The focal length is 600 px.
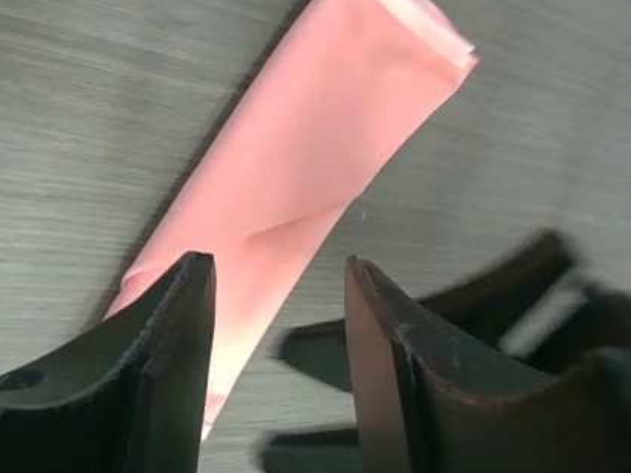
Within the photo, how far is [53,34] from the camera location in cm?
22.4

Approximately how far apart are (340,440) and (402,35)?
193 mm

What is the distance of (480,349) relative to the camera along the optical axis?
8.6 centimetres

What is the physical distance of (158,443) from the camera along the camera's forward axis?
0.084 meters

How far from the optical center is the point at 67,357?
0.271 feet

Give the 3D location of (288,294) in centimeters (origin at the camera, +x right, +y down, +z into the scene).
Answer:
(-1.5, 3.2, 33.2)

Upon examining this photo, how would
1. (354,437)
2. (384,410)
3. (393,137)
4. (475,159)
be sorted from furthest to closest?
(475,159), (393,137), (354,437), (384,410)

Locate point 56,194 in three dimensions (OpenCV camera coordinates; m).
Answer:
(-0.111, -0.018, 0.249)

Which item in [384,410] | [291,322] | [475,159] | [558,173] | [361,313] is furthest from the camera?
[558,173]

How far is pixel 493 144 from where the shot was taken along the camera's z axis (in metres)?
0.367

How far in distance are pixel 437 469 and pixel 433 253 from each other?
0.321m

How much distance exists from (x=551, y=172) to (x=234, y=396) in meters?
0.252

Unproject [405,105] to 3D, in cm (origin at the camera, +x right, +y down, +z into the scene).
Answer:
(4.7, -6.9, 31.1)

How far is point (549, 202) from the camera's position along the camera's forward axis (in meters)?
0.415

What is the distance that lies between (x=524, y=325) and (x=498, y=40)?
17.9 cm

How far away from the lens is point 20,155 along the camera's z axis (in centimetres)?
23.6

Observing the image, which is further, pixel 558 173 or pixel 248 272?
pixel 558 173

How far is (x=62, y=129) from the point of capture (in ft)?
0.787

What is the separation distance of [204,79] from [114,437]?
8.69 inches

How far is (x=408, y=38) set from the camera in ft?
0.955

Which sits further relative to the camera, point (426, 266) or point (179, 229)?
point (426, 266)

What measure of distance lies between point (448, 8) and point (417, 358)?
27.5cm

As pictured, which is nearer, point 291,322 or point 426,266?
point 291,322
